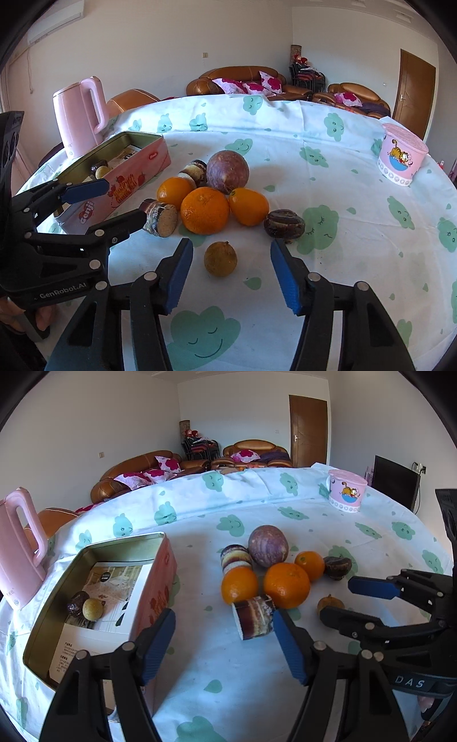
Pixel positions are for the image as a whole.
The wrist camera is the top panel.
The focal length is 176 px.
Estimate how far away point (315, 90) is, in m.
2.79
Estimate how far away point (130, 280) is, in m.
0.13
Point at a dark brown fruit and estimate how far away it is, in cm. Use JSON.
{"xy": [283, 223], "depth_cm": 13.4}
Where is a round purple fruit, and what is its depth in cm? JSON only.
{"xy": [228, 171], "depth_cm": 17.4}
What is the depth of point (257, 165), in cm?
24.3
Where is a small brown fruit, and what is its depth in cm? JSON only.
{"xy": [220, 258], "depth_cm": 12.5}
